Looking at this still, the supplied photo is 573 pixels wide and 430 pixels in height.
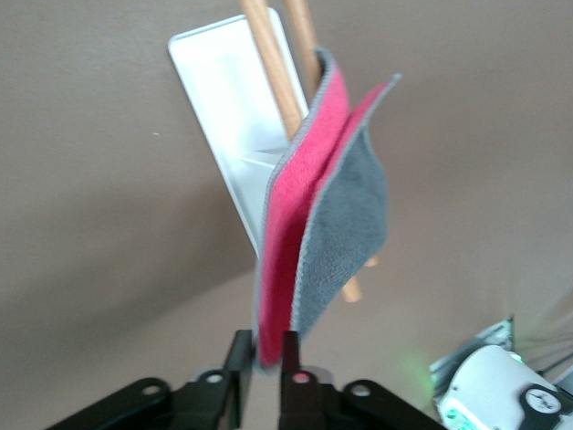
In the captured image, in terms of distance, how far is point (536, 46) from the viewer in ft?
1.574

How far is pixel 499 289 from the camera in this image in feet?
1.937

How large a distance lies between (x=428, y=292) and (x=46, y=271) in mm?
471

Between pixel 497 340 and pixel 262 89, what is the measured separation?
608mm

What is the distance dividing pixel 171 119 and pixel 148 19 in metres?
0.080

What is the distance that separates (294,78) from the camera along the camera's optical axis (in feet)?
1.137

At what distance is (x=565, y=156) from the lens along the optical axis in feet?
1.875

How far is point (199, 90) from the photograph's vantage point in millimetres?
316

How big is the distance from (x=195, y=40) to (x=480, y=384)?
0.619 metres

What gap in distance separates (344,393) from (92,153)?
282 mm

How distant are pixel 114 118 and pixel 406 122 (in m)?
0.316

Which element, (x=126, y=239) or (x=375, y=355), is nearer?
(x=126, y=239)

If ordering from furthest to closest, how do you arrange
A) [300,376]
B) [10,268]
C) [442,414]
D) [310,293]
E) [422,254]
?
1. [442,414]
2. [422,254]
3. [10,268]
4. [310,293]
5. [300,376]

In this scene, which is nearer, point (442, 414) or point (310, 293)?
point (310, 293)

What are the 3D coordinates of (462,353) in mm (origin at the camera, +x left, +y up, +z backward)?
(-300, -237, -594)

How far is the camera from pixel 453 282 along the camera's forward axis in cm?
53.6

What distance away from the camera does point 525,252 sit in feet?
1.951

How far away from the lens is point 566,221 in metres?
0.622

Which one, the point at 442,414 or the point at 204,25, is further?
the point at 442,414

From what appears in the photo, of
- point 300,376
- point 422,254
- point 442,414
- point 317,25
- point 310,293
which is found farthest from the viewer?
point 442,414

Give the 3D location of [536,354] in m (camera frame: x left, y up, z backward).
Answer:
(-0.508, -0.283, -0.703)

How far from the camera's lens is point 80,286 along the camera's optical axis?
31.9 centimetres

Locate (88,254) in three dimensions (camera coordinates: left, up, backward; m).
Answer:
(0.176, -0.035, -0.315)
